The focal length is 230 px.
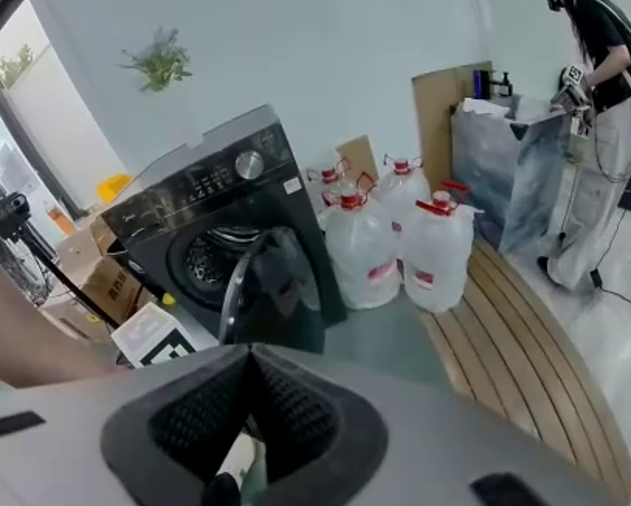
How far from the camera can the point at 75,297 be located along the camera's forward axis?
862 mm

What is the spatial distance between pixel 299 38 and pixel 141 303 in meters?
1.937

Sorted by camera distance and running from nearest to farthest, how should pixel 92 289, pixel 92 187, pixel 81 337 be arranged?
pixel 92 289
pixel 81 337
pixel 92 187

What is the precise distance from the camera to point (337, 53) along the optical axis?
3.141ft

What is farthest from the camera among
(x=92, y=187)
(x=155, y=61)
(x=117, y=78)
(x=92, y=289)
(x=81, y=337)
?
(x=92, y=187)

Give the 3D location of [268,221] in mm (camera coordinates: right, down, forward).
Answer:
(-121, -84, 609)

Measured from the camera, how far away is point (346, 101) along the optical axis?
3.645ft

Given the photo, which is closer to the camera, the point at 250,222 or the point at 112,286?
the point at 250,222

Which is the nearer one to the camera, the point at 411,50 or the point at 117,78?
the point at 117,78

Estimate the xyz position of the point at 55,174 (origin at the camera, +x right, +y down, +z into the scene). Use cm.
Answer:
(-204.2, -62.4, 107.1)

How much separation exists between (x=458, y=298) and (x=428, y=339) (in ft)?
0.860

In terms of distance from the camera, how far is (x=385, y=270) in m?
0.908

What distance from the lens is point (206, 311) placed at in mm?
824

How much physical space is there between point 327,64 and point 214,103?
23.63 inches

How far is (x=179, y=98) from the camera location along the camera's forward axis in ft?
1.774

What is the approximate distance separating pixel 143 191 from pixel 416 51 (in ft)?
4.824

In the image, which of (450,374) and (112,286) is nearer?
(450,374)

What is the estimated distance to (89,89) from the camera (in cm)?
68.3

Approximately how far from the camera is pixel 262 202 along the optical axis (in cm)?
56.8

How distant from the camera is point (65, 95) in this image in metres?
0.777

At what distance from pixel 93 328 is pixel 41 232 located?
1475mm

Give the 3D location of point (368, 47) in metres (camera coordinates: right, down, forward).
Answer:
(0.329, -1.010, 0.968)

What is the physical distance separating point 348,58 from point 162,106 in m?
0.981
